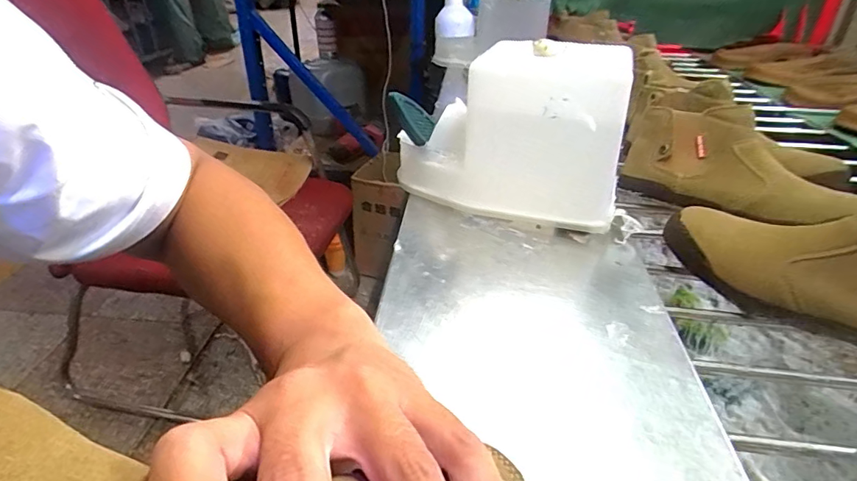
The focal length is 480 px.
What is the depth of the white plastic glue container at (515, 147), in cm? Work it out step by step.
Endpoints: (398, 135), (622, 135)
Real size ≈ 24.6 cm
Size in the image = 622 - 398 = 224 px
Depth = focal length * real size / size in the image = 480 * 24.6 / 224 = 52.7 cm
